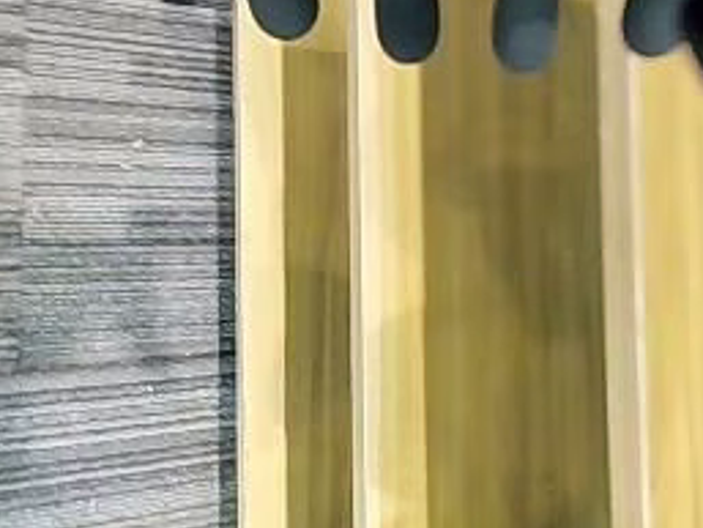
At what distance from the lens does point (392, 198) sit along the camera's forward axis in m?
0.384

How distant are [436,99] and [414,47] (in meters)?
0.216

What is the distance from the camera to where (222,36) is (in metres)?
0.646

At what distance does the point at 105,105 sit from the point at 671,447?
1.660 ft

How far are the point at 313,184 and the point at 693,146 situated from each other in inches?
14.61

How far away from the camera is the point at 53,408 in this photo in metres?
0.621

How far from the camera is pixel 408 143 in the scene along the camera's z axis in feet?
1.261

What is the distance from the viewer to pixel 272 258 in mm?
561

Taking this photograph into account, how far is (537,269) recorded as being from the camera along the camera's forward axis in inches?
15.62

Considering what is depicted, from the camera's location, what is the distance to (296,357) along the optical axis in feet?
1.850

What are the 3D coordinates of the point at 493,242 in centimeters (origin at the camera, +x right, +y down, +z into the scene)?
(6.6, -1.0, 39.2)

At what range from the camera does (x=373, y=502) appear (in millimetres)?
382

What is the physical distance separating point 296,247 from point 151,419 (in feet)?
0.568

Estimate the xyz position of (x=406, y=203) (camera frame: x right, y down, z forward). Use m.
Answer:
(0.025, -0.027, 0.385)

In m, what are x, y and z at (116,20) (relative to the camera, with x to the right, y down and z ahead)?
(-0.157, -0.169, 0.621)

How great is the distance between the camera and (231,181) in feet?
2.133
